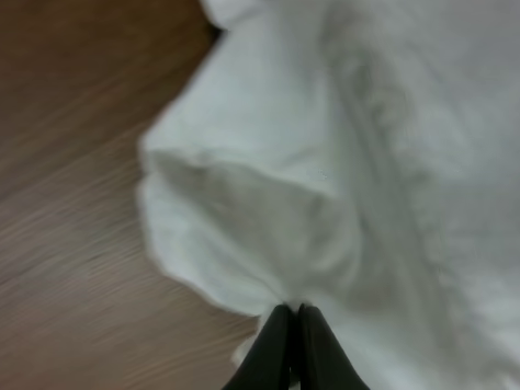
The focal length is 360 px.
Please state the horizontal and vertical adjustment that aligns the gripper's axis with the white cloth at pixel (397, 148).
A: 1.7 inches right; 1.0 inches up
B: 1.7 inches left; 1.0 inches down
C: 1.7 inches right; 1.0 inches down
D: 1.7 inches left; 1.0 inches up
A
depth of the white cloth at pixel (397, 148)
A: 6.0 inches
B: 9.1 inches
A
